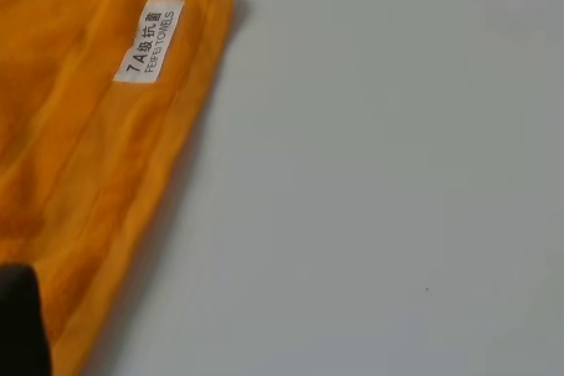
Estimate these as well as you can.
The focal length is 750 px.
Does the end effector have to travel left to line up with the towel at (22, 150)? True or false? True
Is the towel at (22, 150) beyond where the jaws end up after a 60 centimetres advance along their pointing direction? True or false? False
